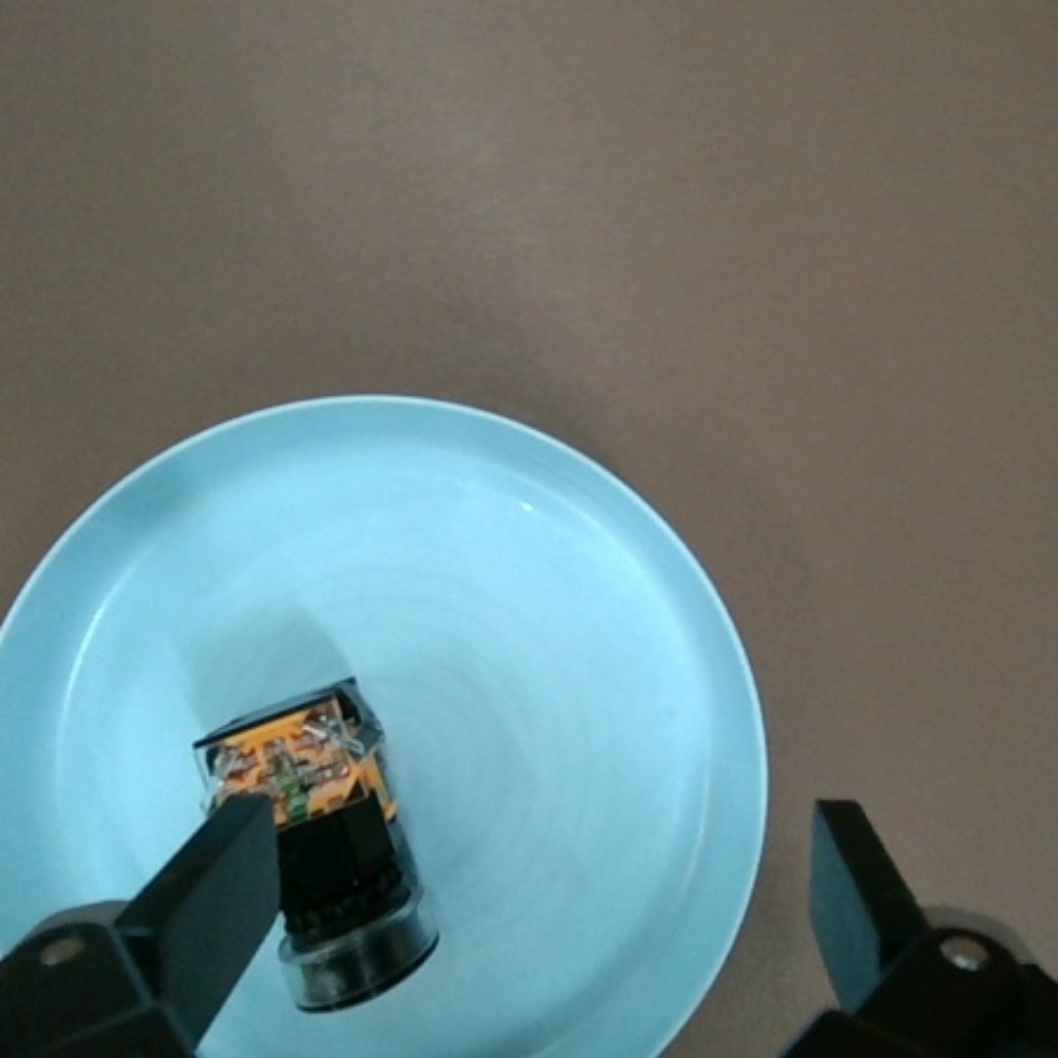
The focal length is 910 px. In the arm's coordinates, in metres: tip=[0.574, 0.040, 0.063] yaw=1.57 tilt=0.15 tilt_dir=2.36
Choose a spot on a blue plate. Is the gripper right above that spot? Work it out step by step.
Blue plate: at (538, 641)
Spot straight below the gripper: (533, 755)
Error right in the image ≈ 0.002 m
Error up in the image ≈ 0.029 m
Image right, in the arm's axes = (cos(yaw), sin(yaw)) = (cos(1.57), sin(1.57)) = (0.001, 1.000)
Image up, in the arm's axes = (-sin(yaw), cos(yaw)) = (-1.000, 0.001)
Move = error right × image right + error up × image up = 0.002 × (0.001, 1.000) + 0.029 × (-1.000, 0.001) = (-0.029, 0.002) m
Goal = tip + move = (0.574, 0.040) + (-0.029, 0.002) = (0.545, 0.042) m
Length of the move = √((-0.029)² + 0.002²) = 0.029 m
Lined up (within 0.02 m)? 0.029 ≥ 0.02, so no
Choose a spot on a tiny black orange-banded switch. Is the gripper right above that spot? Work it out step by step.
Tiny black orange-banded switch: at (308, 751)
Spot straight below the gripper: (533, 755)
Error right in the image ≈ -0.050 m
Error up in the image ≈ 0.009 m
Image right, in the arm's axes = (cos(yaw), sin(yaw)) = (cos(1.57), sin(1.57)) = (0.001, 1.000)
Image up, in the arm's axes = (-sin(yaw), cos(yaw)) = (-1.000, 0.001)
Move = error right × image right + error up × image up = -0.050 × (0.001, 1.000) + 0.009 × (-1.000, 0.001) = (-0.009, -0.050) m
Goal = tip + move = (0.574, 0.040) + (-0.009, -0.050) = (0.565, -0.010) m
Length of the move = √((-0.009)² + (-0.050)²) = 0.051 m
Lined up (within 0.02 m)? 0.051 ≥ 0.02, so no
